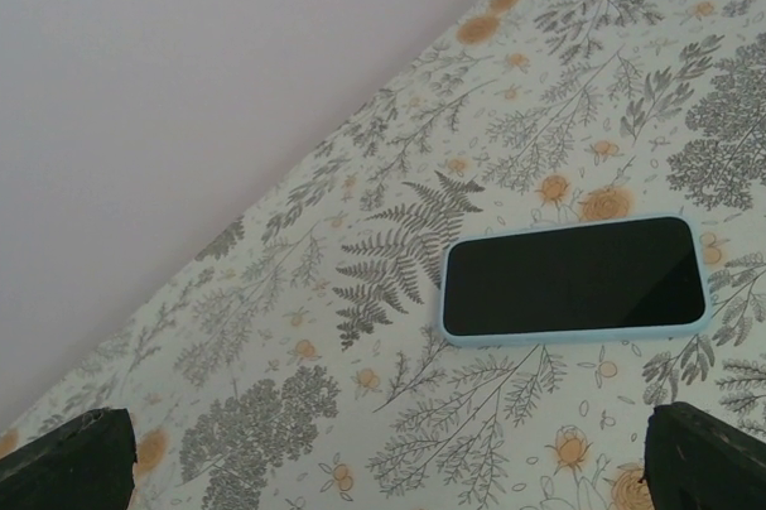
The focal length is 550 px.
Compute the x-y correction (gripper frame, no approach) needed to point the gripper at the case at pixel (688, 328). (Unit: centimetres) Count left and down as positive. (-16.0, 9.1)
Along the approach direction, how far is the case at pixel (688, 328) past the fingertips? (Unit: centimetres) 16.9
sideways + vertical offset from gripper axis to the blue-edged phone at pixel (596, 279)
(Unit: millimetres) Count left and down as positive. (-123, 84)
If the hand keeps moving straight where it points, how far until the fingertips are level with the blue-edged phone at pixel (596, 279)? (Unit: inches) 8.2
